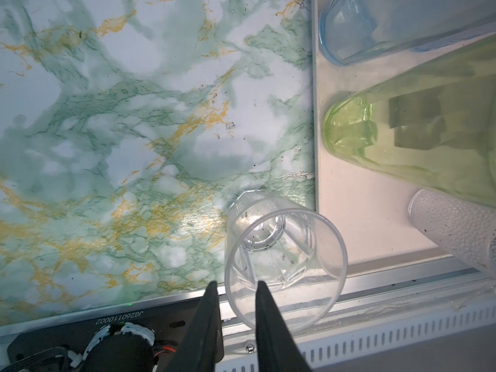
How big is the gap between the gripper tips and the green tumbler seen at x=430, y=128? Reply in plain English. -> Approximately 0.122 m.
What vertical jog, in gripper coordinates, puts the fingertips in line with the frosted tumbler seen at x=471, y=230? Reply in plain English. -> It's 0.036 m down.
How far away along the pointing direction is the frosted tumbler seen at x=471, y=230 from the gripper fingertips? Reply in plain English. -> Looks like 0.076 m.
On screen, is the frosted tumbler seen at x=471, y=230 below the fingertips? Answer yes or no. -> No.
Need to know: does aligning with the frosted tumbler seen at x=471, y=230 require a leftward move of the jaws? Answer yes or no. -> no
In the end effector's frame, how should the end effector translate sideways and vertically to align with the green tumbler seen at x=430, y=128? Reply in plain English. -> Move the gripper 0.099 m right and 0.059 m up.
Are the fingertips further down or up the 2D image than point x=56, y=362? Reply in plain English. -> The fingertips are further up in the 2D image.
